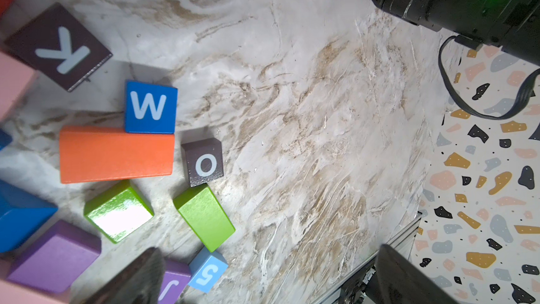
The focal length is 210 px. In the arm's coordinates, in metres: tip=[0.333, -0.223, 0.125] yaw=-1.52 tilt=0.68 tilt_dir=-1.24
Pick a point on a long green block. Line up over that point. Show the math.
Long green block: at (198, 206)
Where the gripper would land: (194, 175)
Gap right in the picture ≈ 0.001 m
Gap up in the picture ≈ -0.027 m
Picture right, in the arm's axes = (cos(yaw), sin(yaw)) = (cos(-1.52), sin(-1.52)) = (0.051, -0.999)
Picture up, in the arm's axes = (-sin(yaw), cos(yaw)) = (0.999, 0.051)
Move = gap right × picture right + gap up × picture up = 0.001 × (0.051, -0.999) + (-0.027) × (0.999, 0.051) = (-0.027, -0.002) m
New position = tip + move = (0.333, -0.223) + (-0.027, -0.002) = (0.306, -0.225) m
Length of the move = √((-0.027)² + (-0.002)²) = 0.027 m
Lined up already (within 0.02 m)? 0.027 ≥ 0.02, so no
